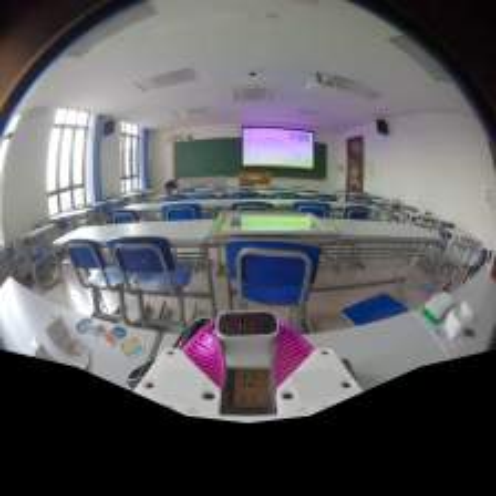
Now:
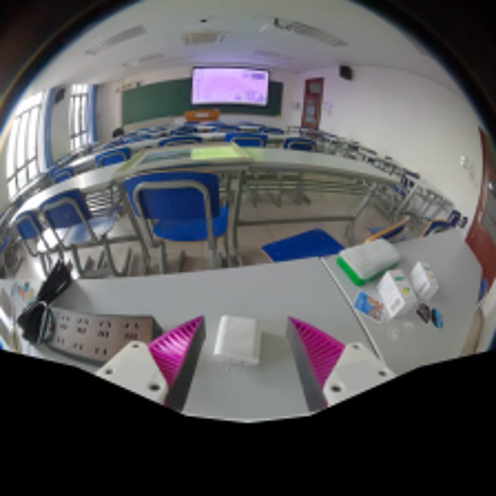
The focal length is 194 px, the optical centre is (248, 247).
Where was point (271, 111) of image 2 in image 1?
[317, 175]
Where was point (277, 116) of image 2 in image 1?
[324, 179]
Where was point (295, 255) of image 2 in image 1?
[369, 317]
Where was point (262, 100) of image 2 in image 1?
[308, 163]
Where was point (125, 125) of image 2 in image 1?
[177, 178]
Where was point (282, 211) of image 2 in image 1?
[340, 277]
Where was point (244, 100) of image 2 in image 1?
[292, 163]
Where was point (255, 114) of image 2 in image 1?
[303, 177]
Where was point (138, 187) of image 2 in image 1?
[243, 251]
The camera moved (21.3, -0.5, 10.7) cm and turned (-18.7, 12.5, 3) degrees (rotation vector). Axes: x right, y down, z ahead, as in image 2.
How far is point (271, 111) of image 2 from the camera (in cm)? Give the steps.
Same point in image 1: (317, 175)
Lens distortion: too large to triangulate
Depth ~ 562.9 cm
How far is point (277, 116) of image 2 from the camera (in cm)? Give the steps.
Same point in image 1: (324, 179)
Lens distortion: too large to triangulate
Depth ~ 579.2 cm
